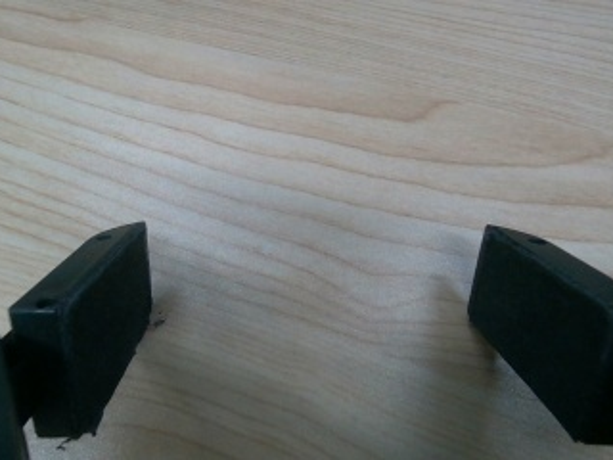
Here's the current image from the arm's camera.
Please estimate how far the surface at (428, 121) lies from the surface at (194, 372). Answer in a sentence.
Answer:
distance from the surface at (428, 121) to the surface at (194, 372) is roughly 101 millimetres
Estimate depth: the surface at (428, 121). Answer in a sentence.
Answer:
The distance from the camera to the surface at (428, 121) is 135 millimetres.
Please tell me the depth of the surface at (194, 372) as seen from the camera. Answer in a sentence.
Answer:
The distance between the lens and the surface at (194, 372) is 94 millimetres.
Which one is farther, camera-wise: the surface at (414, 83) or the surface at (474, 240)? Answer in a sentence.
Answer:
Given the surface at (414, 83) and the surface at (474, 240), the farther one from the lens is the surface at (414, 83).
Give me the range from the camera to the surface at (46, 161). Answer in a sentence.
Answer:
The z-distance from the camera to the surface at (46, 161) is 118 millimetres.
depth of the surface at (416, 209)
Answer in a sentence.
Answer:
The distance between the lens and the surface at (416, 209) is 119 millimetres.
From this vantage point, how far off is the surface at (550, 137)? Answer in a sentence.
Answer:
Along the camera's viewing axis, the surface at (550, 137) is 135 millimetres out.
